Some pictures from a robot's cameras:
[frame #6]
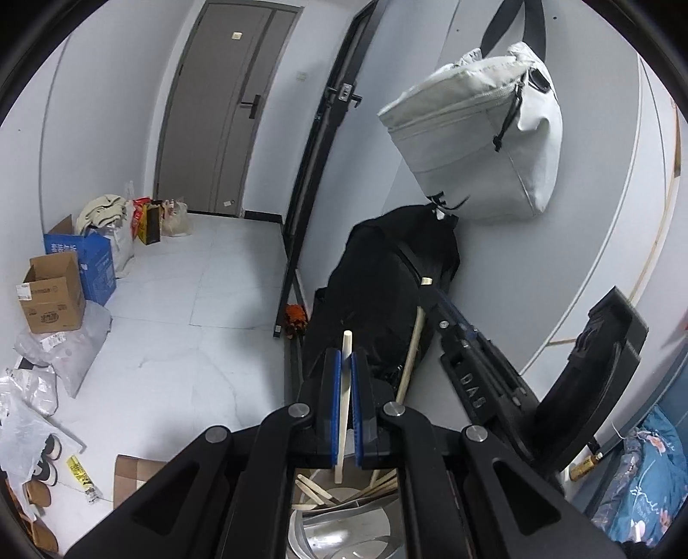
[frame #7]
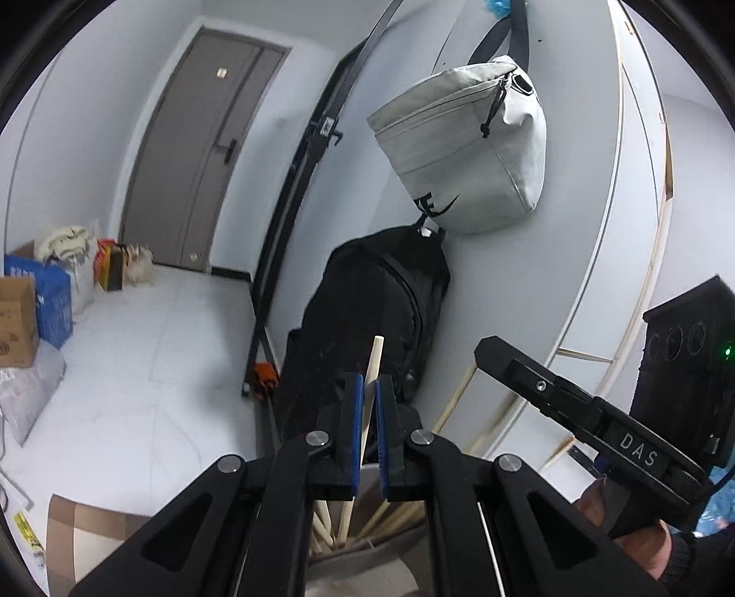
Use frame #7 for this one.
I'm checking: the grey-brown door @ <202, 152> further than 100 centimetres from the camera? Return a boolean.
True
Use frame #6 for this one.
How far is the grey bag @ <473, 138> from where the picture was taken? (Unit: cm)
Roughly 21.7 centimetres from the viewpoint.
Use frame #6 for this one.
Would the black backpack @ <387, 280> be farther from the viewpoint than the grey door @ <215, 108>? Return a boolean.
False
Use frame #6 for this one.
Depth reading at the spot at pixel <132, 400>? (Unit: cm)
Estimated at 61.6 centimetres.
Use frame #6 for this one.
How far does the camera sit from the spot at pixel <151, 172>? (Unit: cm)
160.9 centimetres from the camera.
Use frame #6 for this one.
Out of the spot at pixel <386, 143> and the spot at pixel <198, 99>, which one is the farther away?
The spot at pixel <198, 99> lies farther out.
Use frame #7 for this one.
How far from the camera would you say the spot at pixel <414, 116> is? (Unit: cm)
It's roughly 25.4 centimetres from the lens.
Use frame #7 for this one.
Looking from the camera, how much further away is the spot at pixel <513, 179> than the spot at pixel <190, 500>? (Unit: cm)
Roughly 23.5 centimetres.
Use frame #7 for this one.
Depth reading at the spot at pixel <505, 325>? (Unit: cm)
It's 35.5 centimetres away.
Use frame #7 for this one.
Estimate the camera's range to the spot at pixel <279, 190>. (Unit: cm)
It's about 201.9 centimetres away.
